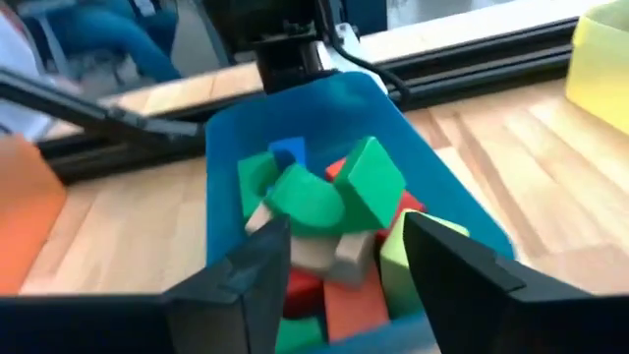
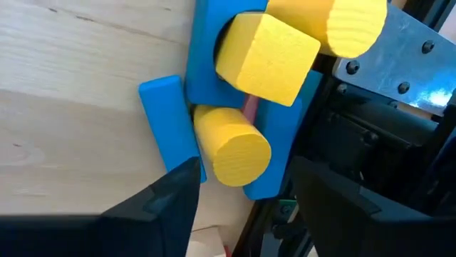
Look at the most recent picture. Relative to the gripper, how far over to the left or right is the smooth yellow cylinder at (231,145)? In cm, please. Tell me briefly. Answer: Roughly 0.8 cm to the left.
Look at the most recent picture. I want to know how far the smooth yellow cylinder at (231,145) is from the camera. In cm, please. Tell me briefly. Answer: Close to 11.3 cm.
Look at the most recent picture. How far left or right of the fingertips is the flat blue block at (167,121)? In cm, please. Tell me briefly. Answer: Something like 4.8 cm to the left.
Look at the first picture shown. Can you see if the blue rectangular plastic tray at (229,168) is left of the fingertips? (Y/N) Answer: Y
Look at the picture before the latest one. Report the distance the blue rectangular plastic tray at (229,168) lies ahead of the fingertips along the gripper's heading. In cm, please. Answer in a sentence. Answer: The blue rectangular plastic tray at (229,168) is 12.4 cm ahead.
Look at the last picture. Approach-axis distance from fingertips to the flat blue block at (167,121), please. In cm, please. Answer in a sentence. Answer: The flat blue block at (167,121) is 4.2 cm ahead.
